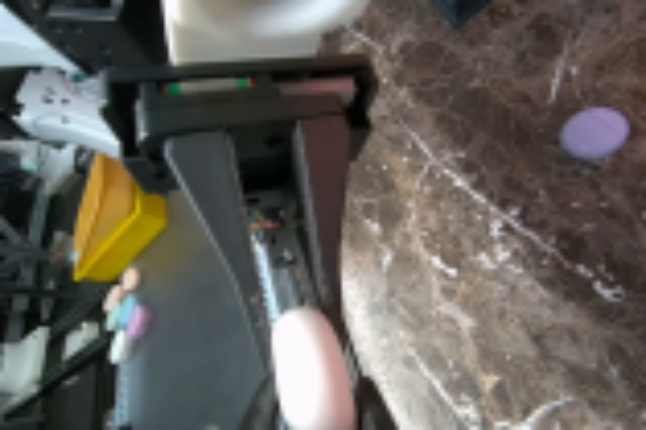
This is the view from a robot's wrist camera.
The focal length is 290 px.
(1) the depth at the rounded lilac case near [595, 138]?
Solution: The camera is 11.1 in from the rounded lilac case near [595, 138].
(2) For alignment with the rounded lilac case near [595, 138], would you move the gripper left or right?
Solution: The answer is right.
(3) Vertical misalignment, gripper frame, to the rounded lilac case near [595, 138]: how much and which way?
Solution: Nudge it 1.2 in up.
